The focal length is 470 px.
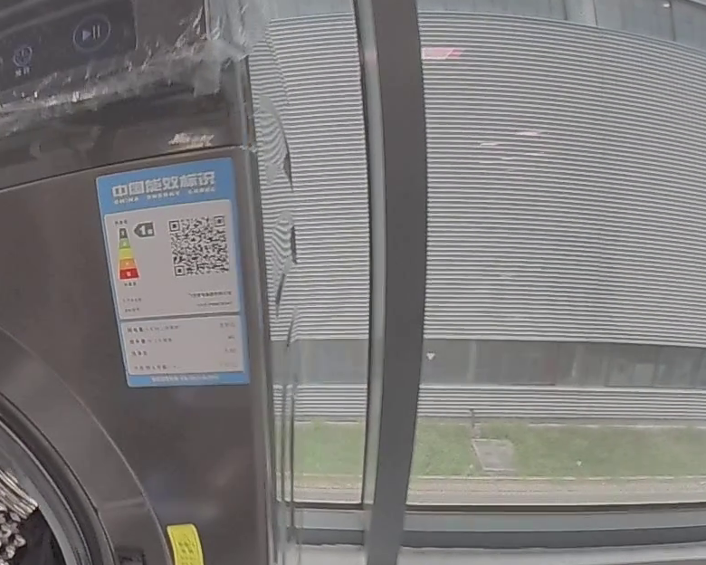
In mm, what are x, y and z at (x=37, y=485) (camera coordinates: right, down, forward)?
(-200, 123, 236)

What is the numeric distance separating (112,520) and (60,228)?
0.19 metres

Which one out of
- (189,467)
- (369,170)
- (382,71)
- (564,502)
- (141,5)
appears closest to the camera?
(141,5)

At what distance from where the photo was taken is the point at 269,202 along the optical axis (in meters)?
0.25

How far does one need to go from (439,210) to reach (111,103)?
0.71 meters

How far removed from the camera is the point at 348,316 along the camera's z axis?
0.90m

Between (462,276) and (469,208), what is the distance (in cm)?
11.9

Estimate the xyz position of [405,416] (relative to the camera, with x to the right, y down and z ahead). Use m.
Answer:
(0.093, 0.215, 0.776)

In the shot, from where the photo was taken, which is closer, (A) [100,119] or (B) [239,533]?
(A) [100,119]

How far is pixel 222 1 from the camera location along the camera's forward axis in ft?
0.65

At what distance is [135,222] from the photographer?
0.21 m

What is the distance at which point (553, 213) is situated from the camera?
891mm

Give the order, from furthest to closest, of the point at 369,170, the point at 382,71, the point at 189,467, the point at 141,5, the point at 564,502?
the point at 564,502 > the point at 369,170 > the point at 382,71 > the point at 189,467 > the point at 141,5

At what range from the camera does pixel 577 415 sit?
3.273 feet

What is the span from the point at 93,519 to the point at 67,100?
0.25 meters

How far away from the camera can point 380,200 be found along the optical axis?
2.489ft

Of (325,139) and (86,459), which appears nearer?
(86,459)

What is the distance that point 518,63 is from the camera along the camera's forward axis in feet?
2.75

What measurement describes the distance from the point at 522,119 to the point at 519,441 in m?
0.63

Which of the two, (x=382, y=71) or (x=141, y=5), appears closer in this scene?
(x=141, y=5)

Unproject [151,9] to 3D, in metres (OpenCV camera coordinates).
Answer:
(-0.078, -0.126, 0.192)

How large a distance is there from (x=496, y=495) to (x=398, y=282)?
1.967 feet

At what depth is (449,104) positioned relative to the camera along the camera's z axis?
2.732ft
